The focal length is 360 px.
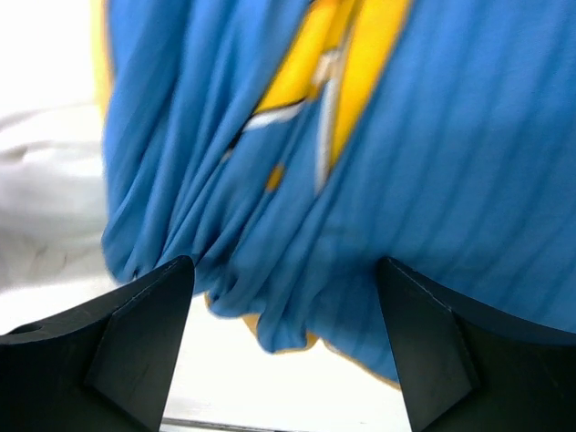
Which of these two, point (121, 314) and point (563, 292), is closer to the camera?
point (121, 314)

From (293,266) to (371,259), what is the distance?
1.20 inches

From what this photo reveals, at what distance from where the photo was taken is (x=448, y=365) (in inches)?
3.22

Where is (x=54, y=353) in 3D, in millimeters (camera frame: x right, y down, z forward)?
(-41, 24, 63)

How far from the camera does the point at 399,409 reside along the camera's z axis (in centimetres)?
33.2

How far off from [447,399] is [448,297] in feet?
0.08

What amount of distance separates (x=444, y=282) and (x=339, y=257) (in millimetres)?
41

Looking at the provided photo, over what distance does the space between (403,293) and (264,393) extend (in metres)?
0.30

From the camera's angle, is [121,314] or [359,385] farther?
[359,385]

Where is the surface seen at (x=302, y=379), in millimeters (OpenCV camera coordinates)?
(14, 159, 349)

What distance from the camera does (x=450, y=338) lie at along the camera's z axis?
0.08 metres

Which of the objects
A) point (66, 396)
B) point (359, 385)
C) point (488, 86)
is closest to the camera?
point (66, 396)

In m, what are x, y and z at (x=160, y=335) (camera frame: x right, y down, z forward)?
(-0.040, 0.038, 0.112)

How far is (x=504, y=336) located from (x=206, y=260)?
0.11m

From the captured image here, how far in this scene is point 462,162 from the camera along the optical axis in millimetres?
118

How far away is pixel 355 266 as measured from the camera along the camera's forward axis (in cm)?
14.1

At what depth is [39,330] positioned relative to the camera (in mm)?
73

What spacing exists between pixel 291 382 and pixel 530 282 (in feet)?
0.90

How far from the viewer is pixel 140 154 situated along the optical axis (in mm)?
133

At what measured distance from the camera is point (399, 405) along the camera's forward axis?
331 millimetres

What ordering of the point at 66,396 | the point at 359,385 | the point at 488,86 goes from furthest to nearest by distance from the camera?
the point at 359,385
the point at 488,86
the point at 66,396

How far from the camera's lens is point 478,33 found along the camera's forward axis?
0.339 ft
